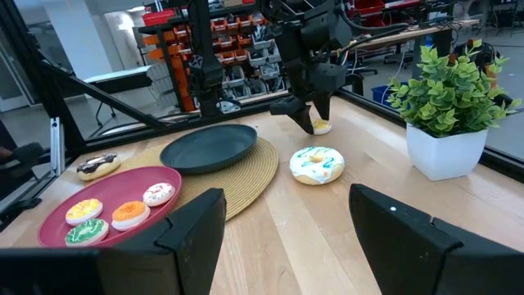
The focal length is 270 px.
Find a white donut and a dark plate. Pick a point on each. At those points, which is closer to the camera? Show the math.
White donut: pixel (317, 161), depth ≈ 39.8 cm
Dark plate: pixel (208, 150), depth ≈ 55.8 cm
Compare the depths: 39.8 < 55.8
Closer to the camera: white donut
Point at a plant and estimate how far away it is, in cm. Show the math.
Pixel: (444, 103)
Edges: (421, 51), (475, 131)
Apparent span = sqrt((475 - 421)^2 + (131 - 51)^2) = 97 px
Physical span ≈ 11.8 cm
Distance = focal length * physical span / apparent span = 270 * 11.8 / 97 = 32.8 cm
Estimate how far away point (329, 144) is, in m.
0.50
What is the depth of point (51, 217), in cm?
38.5
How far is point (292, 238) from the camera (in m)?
0.30
